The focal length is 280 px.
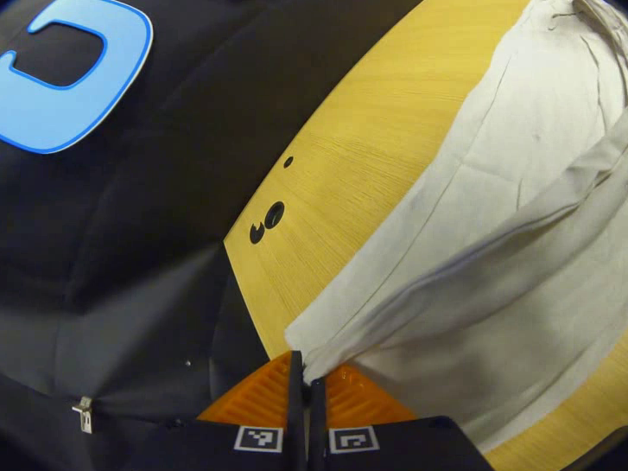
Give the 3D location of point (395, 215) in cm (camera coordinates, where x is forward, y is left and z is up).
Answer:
(28.7, -8.7, 2.4)

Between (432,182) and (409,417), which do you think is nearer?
(409,417)

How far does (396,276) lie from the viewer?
252 mm

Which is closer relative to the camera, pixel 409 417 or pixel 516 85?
pixel 409 417

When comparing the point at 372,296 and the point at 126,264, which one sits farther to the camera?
the point at 126,264

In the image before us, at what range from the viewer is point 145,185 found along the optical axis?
1.293 feet

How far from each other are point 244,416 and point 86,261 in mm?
479

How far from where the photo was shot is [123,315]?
0.419 metres

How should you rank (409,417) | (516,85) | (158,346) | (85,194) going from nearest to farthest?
(409,417) < (516,85) < (85,194) < (158,346)

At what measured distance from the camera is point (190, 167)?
1.417 ft

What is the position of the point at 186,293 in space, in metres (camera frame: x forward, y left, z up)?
(0.519, 0.265, -0.137)

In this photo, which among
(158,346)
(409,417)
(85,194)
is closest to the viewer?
(409,417)

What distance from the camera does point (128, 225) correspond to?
1.322 feet

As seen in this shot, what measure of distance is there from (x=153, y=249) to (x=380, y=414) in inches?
20.00

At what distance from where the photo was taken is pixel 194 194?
468 mm

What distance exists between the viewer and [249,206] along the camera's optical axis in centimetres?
57.3

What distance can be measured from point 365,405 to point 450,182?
0.239 metres

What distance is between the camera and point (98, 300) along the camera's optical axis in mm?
391

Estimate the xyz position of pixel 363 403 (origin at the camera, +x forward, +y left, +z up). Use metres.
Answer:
(0.081, -0.018, -0.069)

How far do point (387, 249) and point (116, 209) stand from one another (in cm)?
42.3

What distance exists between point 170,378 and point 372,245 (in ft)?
1.650

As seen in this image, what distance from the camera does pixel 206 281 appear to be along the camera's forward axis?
55.6cm
